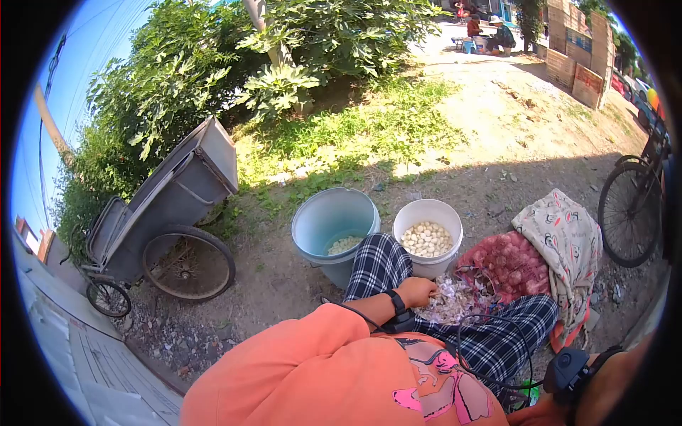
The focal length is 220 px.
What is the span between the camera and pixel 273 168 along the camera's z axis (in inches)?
65.72

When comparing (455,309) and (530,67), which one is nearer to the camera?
(455,309)

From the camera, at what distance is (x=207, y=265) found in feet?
4.12

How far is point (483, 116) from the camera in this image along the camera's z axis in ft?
4.80

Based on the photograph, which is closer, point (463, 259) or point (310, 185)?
point (463, 259)

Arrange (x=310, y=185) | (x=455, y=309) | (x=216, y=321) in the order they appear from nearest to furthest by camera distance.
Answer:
(x=455, y=309), (x=216, y=321), (x=310, y=185)

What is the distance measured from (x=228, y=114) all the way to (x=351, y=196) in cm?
295.1

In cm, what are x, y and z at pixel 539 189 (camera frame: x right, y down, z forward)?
(112.8, -12.4, 89.4)

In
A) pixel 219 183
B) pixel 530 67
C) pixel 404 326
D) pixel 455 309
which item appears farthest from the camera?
pixel 530 67

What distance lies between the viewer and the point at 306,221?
80.1 cm

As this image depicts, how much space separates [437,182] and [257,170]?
1383 millimetres

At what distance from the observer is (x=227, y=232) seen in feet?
4.48

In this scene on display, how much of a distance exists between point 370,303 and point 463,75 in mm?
2656

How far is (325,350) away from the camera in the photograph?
9.64 inches

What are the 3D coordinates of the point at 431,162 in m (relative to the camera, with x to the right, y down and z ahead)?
(0.549, -0.307, 1.290)

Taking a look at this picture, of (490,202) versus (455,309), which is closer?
(455,309)

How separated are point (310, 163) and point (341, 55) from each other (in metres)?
1.04

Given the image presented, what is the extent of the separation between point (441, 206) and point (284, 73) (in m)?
1.40

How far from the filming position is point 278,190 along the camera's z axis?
149.4 centimetres

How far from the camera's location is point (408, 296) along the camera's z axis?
444mm

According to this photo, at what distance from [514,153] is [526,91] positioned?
1242mm

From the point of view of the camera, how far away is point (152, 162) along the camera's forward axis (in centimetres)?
166.7

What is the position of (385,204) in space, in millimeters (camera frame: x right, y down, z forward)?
(224, -34, 1194)
